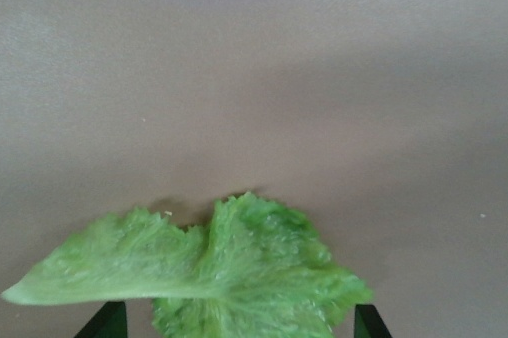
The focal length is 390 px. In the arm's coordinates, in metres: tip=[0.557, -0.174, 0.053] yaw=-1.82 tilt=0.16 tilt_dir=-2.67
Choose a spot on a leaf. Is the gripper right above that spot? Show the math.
Leaf: at (226, 290)
Spot straight below the gripper: (240, 273)
Error right in the image: about -0.007 m
Error up in the image: about -0.008 m
Image right, in the arm's axes = (cos(yaw), sin(yaw)) = (cos(-1.82), sin(-1.82)) = (-0.247, -0.969)
Image up, in the arm's axes = (-sin(yaw), cos(yaw)) = (0.969, -0.247)
Move = error right * image right + error up * image up = -0.007 * (-0.247, -0.969) + (-0.008) * (0.969, -0.247) = (-0.006, 0.009) m
Target = tip + move = (0.557, -0.174) + (-0.006, 0.009) = (0.551, -0.165) m
Distance to move = sqrt((-0.006)^2 + 0.009^2) = 0.011 m
Lined up (within 0.02 m)? 0.011 < 0.02, so yes
